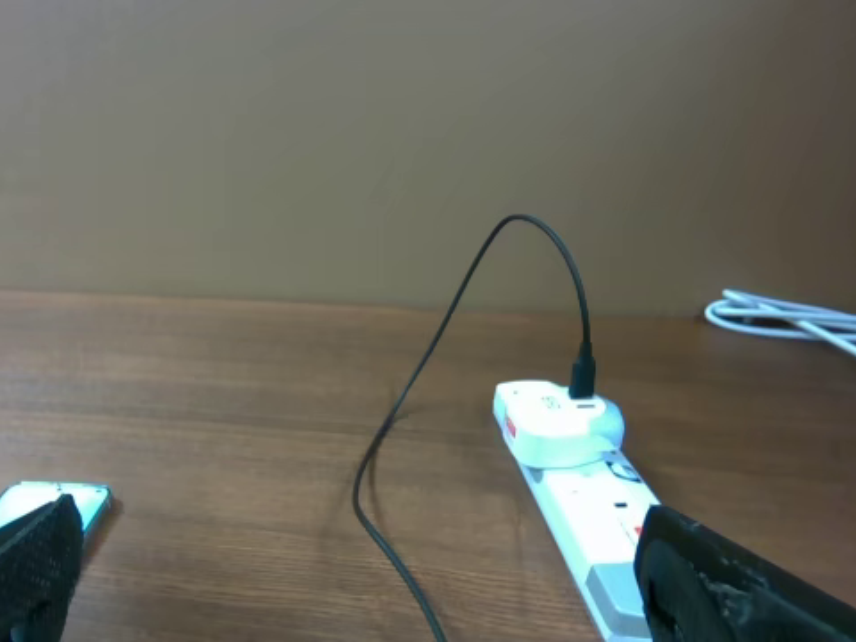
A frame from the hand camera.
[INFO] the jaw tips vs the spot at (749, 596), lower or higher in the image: higher
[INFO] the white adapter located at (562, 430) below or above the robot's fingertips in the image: above
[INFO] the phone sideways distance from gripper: 211 mm left
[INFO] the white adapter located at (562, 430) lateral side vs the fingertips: right
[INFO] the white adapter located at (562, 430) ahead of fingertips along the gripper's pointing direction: 218 mm
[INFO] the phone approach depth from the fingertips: 202 mm
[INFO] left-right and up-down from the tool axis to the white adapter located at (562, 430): 121 mm right, 135 mm down
